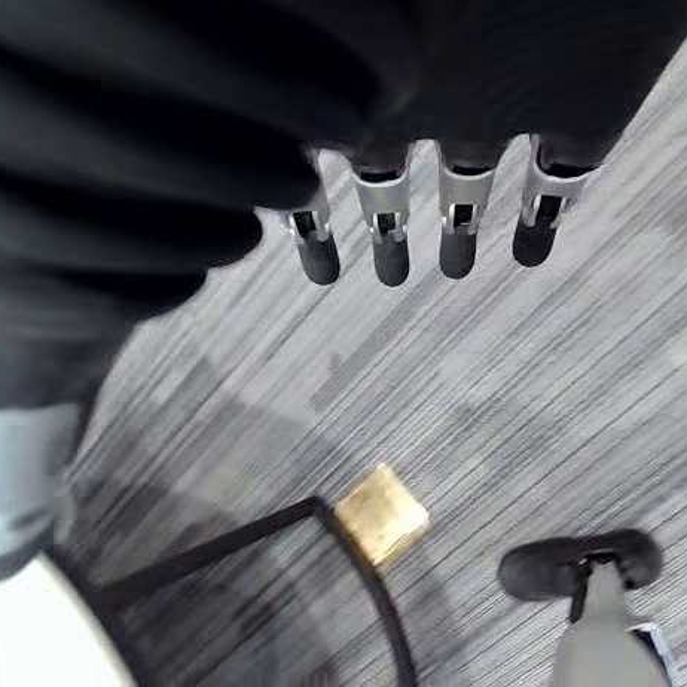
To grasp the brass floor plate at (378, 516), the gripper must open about 0.108 meters.
